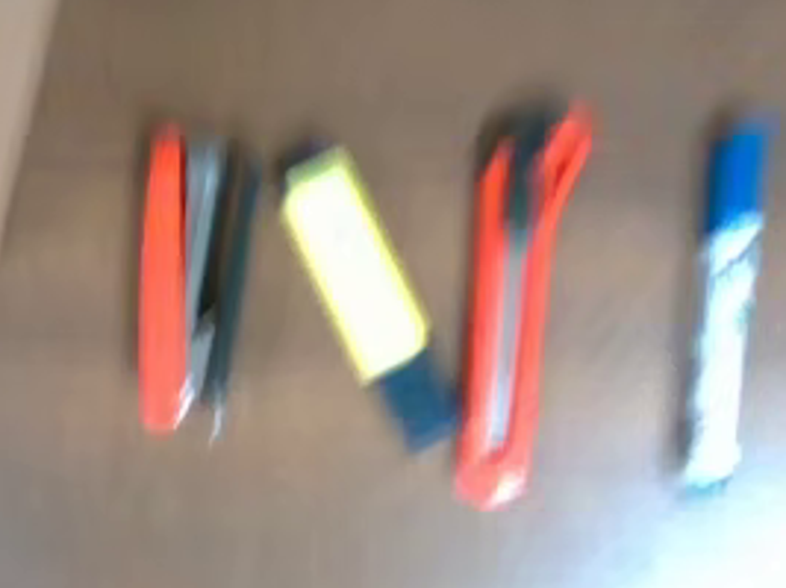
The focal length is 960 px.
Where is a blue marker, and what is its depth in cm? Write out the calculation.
Position in the image: (734, 195)
Edges: (707, 485), (743, 119)
Apparent size = sqrt((743 - 707)**2 + (485 - 119)**2) = 368 px
Actual size ~ 13.9 cm
Distance from the camera = focal length * actual size / apparent size = 960 * 13.9 / 368 = 36.3 cm
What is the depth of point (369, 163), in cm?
37.2
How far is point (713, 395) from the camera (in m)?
0.36
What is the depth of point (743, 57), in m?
0.38
